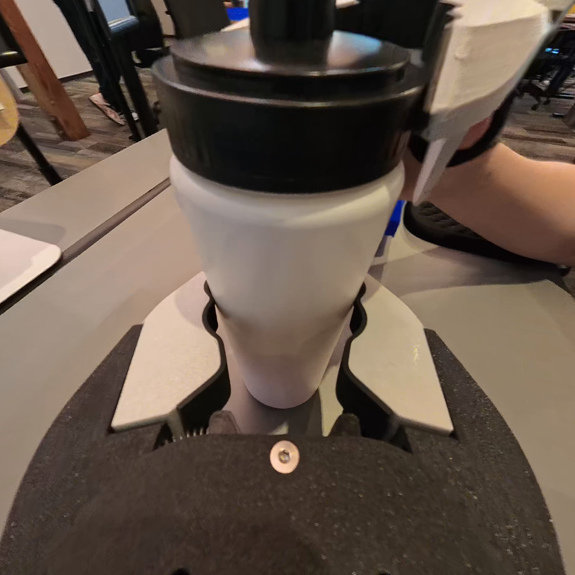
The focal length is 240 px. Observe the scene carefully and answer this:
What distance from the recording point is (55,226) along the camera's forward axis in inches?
13.31

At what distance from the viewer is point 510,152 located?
21.1 centimetres

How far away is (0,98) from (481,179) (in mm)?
443

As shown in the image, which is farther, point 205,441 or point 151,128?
point 151,128

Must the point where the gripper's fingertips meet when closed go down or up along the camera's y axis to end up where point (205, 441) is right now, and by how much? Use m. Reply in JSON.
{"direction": "down", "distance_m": 0.041}

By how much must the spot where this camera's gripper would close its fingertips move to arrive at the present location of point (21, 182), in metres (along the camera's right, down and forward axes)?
(-1.975, -0.773, 1.645)

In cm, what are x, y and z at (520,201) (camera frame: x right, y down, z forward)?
(22.1, -8.2, 22.8)

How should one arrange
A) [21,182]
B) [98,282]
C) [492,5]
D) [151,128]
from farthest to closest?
1. [21,182]
2. [151,128]
3. [98,282]
4. [492,5]

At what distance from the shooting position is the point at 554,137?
2520mm

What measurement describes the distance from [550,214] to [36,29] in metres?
5.393

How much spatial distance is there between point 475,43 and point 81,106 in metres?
4.392

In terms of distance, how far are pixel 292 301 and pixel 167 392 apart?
44 mm

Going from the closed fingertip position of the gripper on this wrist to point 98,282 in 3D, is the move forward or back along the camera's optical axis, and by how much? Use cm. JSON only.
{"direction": "forward", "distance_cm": 13.2}

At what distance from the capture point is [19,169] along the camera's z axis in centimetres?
190.9

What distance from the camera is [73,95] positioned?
319.6 centimetres

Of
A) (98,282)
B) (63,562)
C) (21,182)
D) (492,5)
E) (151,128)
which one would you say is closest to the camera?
(63,562)

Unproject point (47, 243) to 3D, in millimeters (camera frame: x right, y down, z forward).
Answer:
(-308, -56, 310)

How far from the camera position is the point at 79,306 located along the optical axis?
0.835 ft

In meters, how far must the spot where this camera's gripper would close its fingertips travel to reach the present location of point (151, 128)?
1.396

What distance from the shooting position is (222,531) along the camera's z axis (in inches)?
1.57

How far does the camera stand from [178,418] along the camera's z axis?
2.40 inches

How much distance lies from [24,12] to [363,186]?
5293mm

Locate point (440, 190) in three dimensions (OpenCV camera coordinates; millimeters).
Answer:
(150, -95, 235)

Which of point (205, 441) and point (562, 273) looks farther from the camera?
point (562, 273)

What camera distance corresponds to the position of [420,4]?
0.104 metres

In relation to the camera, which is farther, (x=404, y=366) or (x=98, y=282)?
(x=98, y=282)

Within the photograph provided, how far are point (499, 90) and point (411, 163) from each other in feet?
0.275
